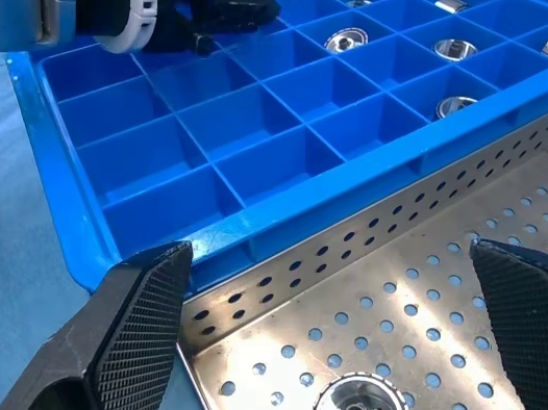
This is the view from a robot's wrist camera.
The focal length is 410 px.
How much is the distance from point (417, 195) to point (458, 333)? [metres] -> Close to 0.074 m.
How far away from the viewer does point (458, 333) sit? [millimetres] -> That's 202 mm.
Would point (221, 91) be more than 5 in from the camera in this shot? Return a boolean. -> True
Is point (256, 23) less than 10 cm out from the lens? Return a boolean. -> False
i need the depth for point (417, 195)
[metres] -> I'd say 0.220 m.
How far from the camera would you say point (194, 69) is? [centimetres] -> 28.1 cm from the camera.
